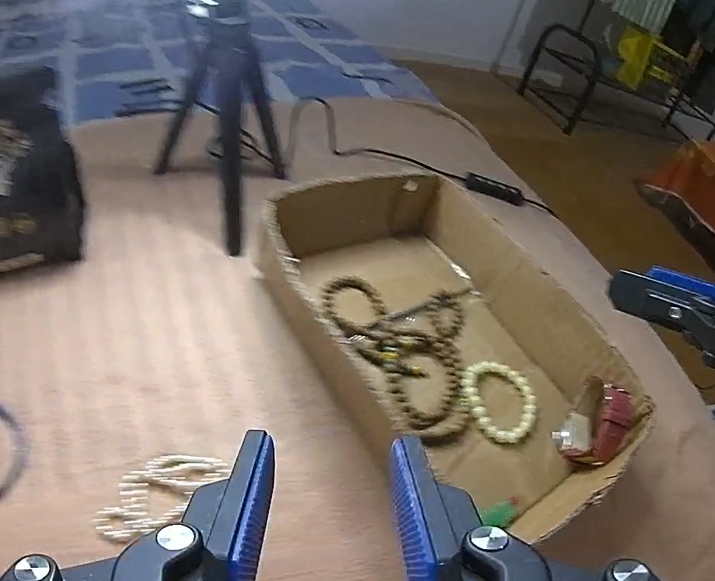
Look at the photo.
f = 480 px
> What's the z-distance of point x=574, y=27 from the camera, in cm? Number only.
195.0
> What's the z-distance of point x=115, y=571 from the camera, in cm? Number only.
6.2
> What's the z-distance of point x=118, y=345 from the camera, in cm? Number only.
28.0
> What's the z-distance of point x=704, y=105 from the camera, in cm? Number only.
187.5
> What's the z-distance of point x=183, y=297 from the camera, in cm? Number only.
32.1
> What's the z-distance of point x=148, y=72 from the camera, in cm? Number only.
59.6
